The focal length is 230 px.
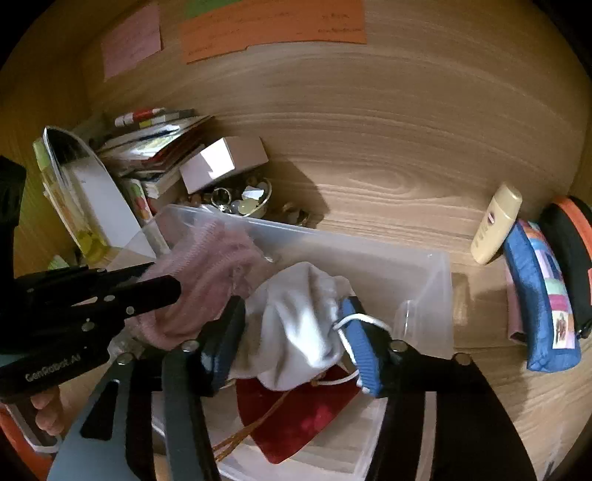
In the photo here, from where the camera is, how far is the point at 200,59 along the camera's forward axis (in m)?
0.178

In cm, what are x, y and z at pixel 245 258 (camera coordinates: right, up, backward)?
(-3.8, -1.0, -18.0)

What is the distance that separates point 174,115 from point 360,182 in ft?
0.754

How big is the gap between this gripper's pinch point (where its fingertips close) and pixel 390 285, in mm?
86

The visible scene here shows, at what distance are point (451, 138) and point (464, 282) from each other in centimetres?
15.4

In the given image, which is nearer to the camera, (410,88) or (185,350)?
(185,350)

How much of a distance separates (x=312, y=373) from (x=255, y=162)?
20.2 centimetres

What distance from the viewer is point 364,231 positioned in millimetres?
266

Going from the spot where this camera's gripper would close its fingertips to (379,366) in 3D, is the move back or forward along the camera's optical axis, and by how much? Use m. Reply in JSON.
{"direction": "back", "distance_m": 0.062}

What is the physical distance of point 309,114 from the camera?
206 millimetres

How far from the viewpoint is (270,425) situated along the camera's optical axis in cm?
10.9

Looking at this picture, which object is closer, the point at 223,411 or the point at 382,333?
the point at 382,333

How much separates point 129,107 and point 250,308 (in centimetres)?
35.1

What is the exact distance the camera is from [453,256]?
0.222 metres

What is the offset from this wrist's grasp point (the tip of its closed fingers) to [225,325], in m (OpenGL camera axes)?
(-0.030, 0.002, 0.039)

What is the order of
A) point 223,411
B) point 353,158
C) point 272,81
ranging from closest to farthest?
point 223,411 < point 272,81 < point 353,158

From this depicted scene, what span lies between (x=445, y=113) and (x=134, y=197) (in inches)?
13.17

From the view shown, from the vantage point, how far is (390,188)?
0.237 m

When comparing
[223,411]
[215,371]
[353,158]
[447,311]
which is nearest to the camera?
[215,371]

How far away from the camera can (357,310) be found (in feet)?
0.329

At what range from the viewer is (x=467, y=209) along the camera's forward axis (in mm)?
216

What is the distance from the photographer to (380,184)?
0.238 m

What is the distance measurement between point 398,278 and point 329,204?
0.472 ft

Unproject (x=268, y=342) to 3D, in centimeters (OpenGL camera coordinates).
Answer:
(-1.2, -4.6, -10.1)

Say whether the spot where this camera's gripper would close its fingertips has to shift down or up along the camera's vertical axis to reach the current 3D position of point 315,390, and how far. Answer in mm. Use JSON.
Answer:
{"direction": "down", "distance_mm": 52}

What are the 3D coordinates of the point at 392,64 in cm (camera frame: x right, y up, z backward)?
(9.1, 16.6, -14.4)
